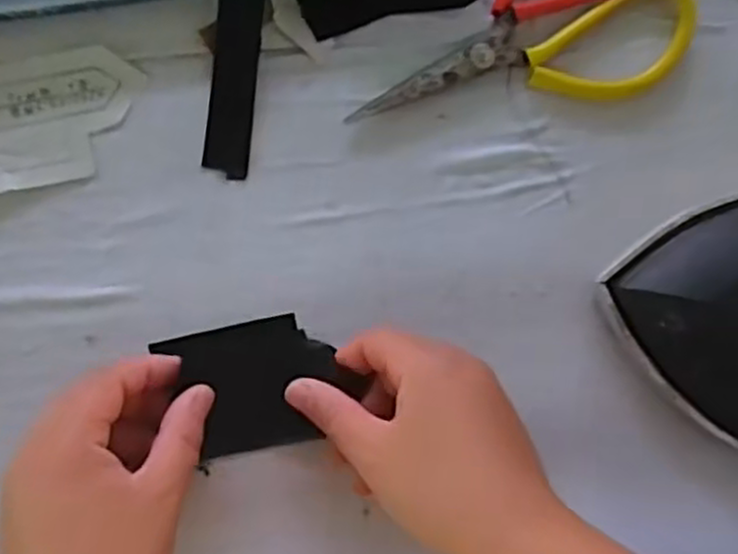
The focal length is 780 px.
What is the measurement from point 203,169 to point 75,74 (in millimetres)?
73

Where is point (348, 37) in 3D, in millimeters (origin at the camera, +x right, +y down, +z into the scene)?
(-10, -115, 374)

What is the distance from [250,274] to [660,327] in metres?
0.20

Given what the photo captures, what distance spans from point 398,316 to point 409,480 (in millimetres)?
100

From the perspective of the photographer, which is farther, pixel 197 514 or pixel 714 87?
pixel 714 87

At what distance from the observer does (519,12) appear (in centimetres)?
38.3

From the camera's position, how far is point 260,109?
36.4 centimetres

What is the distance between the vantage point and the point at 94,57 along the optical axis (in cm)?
35.4

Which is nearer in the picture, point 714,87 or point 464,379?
point 464,379

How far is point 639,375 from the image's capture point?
1.282 feet

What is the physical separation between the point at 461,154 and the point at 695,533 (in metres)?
0.22

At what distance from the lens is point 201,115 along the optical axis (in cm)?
36.2

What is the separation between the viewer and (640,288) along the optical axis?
0.38 m

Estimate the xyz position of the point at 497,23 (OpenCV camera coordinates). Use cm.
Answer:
(6.2, -12.3, 38.3)

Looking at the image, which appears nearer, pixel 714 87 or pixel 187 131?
pixel 187 131

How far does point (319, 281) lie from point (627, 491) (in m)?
0.18

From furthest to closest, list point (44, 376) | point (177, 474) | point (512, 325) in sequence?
point (512, 325), point (44, 376), point (177, 474)

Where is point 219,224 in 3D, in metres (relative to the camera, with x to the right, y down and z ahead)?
(-0.071, -0.025, 0.368)

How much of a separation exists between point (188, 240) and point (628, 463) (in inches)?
9.53

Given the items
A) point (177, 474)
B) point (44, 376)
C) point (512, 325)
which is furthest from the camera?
point (512, 325)

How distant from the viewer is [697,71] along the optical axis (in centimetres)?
40.4

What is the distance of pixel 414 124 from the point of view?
37.8 centimetres

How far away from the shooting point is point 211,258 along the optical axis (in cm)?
36.8
